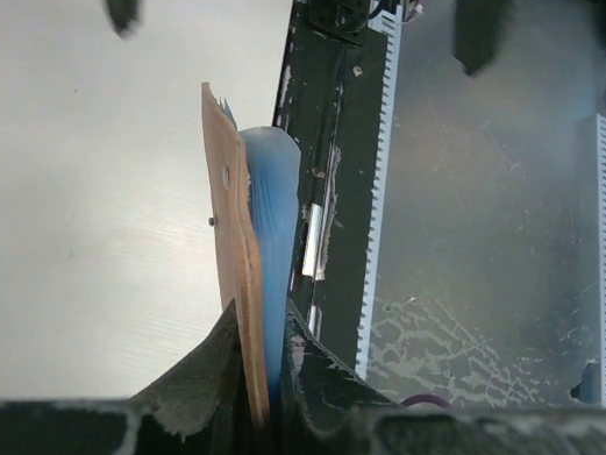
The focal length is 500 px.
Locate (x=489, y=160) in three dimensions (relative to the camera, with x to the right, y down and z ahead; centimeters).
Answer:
(21.8, -7.9, 61.0)

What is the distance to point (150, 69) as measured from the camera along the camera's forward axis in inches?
17.10

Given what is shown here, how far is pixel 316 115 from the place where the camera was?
1.661ft

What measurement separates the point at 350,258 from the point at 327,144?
0.378 feet

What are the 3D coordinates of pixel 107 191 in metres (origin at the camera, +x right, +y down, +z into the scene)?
(-0.157, -0.029, 0.394)

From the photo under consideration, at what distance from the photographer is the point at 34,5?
399 mm

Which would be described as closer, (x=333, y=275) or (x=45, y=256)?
(x=45, y=256)

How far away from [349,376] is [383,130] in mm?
475

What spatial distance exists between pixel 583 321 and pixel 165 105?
0.544m

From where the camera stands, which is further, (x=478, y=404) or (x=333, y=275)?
(x=478, y=404)

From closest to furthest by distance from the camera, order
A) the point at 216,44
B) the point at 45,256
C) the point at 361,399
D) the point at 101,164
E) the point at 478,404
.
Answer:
the point at 361,399, the point at 45,256, the point at 101,164, the point at 216,44, the point at 478,404

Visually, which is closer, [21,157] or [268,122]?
[21,157]

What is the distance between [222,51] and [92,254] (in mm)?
225

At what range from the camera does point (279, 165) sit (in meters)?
0.108

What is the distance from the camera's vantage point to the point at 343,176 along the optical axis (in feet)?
1.656

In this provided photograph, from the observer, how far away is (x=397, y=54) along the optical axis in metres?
0.576

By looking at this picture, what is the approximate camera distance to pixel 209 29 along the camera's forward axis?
0.471 metres

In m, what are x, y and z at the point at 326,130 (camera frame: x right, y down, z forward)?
(0.022, -0.096, 0.507)

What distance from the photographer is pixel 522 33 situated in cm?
69.7

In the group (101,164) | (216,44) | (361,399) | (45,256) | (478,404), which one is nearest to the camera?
(361,399)

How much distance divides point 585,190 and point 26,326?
0.673m

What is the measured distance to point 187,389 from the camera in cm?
8.2

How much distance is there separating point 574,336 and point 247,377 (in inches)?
24.64
